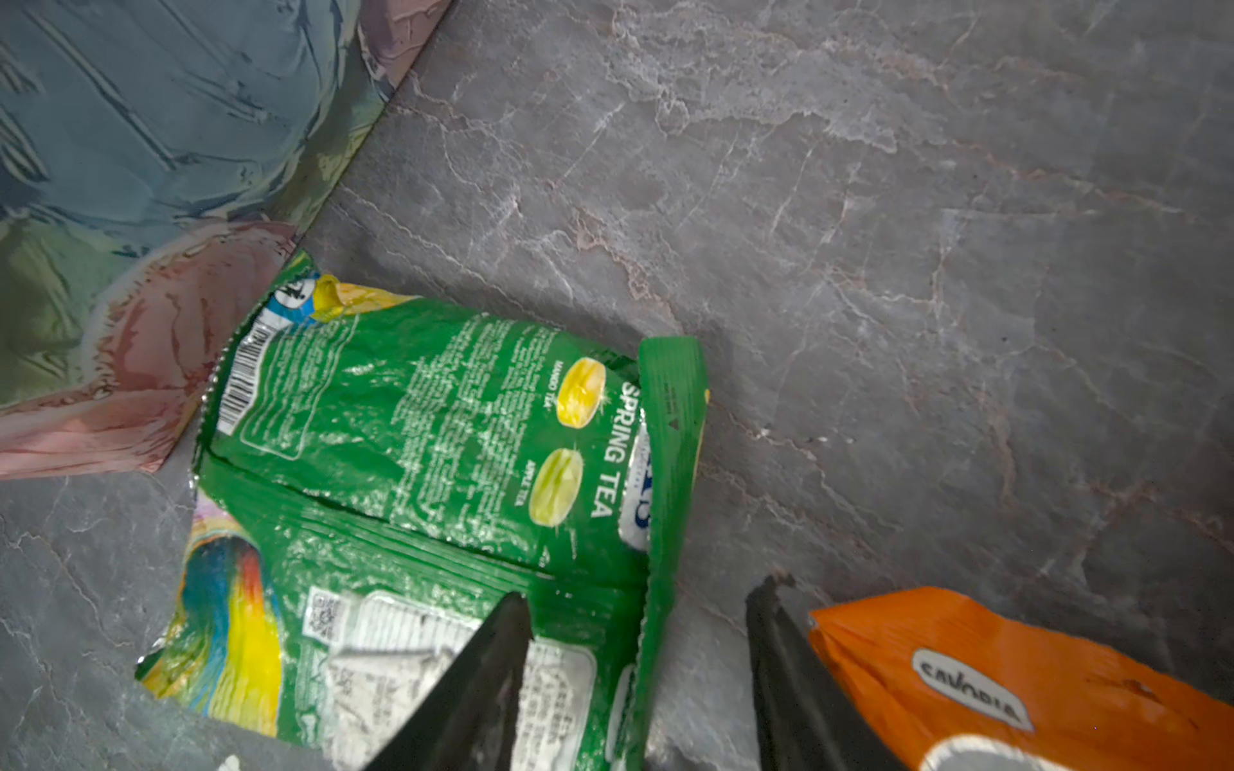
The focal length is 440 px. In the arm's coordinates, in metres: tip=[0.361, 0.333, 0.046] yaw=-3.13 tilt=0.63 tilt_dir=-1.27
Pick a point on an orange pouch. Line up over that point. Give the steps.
Orange pouch: at (1002, 680)
Spot straight below the gripper: (638, 599)
Gap right in the picture ≈ 0.081 m
Gap up in the picture ≈ -0.014 m
Picture right, in the arm's axes = (cos(yaw), sin(yaw)) = (cos(-3.13), sin(-3.13)) = (-1.000, -0.012)
Picture up, in the arm's axes = (-sin(yaw), cos(yaw)) = (0.012, -1.000)
Move = gap right × picture right + gap up × picture up = 0.081 × (-1.000, -0.012) + (-0.014) × (0.012, -1.000) = (-0.081, 0.013) m
Target = tip + move = (0.361, 0.333) + (-0.081, 0.013) = (0.280, 0.346) m
Length of the move = √((-0.081)² + 0.013²) = 0.082 m
Lined up to begin with (within 0.02 m)? 0.082 ≥ 0.02, so no
